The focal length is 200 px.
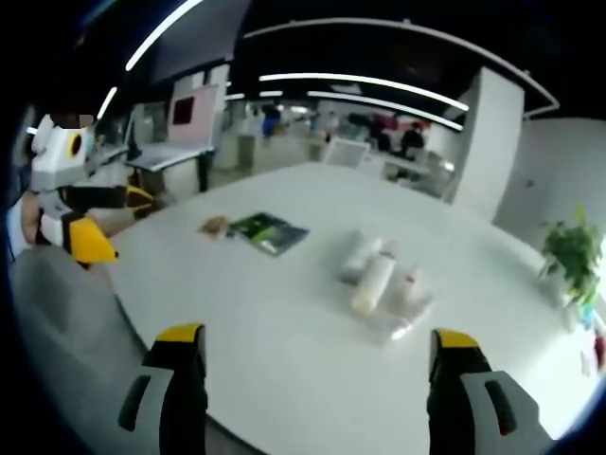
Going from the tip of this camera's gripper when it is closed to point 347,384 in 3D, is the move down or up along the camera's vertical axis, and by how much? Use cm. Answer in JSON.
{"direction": "down", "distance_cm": 11.2}

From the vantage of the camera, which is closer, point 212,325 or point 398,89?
point 212,325

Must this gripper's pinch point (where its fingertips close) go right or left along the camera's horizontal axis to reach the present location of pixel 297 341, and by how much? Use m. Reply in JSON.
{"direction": "left", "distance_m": 0.032}

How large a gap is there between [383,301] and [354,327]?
76 mm

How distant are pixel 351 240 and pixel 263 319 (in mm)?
277

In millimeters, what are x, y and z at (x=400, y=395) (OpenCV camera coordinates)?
(101, 187, 166)

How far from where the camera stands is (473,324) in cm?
25.8

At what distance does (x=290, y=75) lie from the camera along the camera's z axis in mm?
3156

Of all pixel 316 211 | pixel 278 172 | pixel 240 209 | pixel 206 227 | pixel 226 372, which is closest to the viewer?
pixel 226 372

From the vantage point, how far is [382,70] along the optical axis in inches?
122.43

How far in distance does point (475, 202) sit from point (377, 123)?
2.48 metres

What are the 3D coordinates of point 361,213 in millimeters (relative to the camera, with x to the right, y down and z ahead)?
(140, -69, 589)

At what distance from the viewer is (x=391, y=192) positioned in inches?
34.08

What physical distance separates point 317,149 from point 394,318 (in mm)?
2625

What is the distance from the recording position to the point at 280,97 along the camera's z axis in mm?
3412

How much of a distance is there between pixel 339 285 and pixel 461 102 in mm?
5224

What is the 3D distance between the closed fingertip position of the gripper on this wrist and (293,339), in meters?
0.13

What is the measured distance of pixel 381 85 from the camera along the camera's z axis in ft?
10.80

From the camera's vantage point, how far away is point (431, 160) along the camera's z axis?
10.715 feet

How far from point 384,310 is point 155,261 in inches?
16.30

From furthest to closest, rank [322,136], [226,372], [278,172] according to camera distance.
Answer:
[322,136] → [278,172] → [226,372]

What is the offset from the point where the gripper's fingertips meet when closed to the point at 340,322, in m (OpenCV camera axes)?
(0.025, 0.063, 0.131)

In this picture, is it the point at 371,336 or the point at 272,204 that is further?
the point at 272,204

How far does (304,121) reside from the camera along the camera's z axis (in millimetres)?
3115

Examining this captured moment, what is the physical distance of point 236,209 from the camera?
508mm

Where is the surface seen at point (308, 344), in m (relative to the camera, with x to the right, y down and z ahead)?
(-0.008, 0.133, 0.224)

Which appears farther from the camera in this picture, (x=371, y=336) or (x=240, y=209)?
(x=240, y=209)
